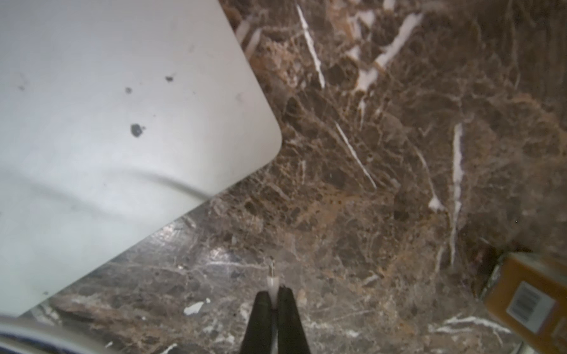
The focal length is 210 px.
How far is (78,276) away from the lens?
0.083 meters

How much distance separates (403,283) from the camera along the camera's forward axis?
139 millimetres

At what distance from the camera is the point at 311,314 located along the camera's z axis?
0.131 m

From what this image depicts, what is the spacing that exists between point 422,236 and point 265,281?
3.80 inches

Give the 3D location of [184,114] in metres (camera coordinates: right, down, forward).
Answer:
(-0.036, -0.021, 0.075)

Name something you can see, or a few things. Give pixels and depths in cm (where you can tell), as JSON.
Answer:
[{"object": "charger connector", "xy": [271, 281]}, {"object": "counter", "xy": [399, 155], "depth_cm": 11.4}]

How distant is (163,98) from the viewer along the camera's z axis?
0.237ft

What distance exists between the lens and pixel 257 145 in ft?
0.275

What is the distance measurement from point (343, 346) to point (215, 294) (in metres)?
0.096

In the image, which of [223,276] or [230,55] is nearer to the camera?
[230,55]

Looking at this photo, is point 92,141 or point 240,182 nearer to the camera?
point 92,141

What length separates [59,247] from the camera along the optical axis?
0.078m

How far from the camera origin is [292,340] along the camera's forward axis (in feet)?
0.214

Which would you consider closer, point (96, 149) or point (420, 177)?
point (96, 149)

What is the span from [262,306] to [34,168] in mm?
92

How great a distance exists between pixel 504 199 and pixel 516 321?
2.71 inches

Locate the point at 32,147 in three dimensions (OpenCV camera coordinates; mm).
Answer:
(-85, -9, 68)

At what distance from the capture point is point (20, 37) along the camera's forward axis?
60 mm
